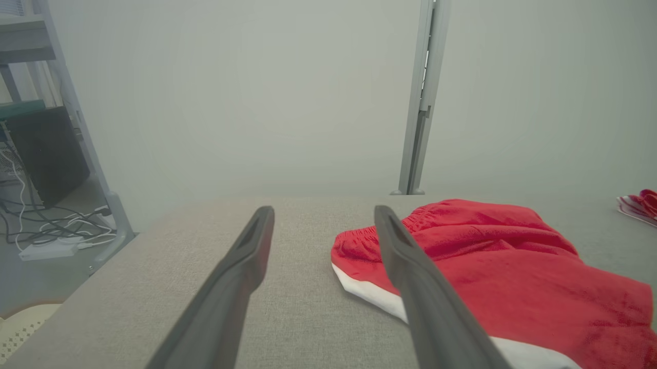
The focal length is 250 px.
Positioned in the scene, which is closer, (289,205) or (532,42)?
(289,205)

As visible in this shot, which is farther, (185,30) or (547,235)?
(185,30)

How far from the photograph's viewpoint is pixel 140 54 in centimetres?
65.2

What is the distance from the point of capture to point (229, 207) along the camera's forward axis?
0.458m

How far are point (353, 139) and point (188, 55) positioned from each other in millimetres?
500

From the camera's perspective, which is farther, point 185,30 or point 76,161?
point 76,161

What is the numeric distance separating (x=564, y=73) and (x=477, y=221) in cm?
70.9

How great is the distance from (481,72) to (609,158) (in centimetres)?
53.0

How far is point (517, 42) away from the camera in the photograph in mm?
634

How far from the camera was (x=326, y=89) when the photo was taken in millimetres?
691

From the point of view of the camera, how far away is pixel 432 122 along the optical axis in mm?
735

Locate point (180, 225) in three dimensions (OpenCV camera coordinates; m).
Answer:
(-0.239, 0.049, 0.406)

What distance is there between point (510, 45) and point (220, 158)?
0.868 meters

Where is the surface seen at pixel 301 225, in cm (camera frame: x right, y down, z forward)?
(-4.0, 4.5, 38.3)

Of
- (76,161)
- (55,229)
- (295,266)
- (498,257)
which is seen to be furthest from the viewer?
(76,161)

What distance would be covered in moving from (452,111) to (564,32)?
0.333 metres

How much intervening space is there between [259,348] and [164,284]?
14.8cm

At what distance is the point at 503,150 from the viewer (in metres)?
0.762

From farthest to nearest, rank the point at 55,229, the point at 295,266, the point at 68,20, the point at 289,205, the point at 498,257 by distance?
the point at 55,229, the point at 68,20, the point at 289,205, the point at 295,266, the point at 498,257

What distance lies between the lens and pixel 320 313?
239 mm

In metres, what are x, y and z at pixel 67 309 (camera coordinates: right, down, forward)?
(-0.290, 0.127, 0.266)

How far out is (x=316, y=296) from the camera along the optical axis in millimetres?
256

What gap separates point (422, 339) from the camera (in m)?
0.063
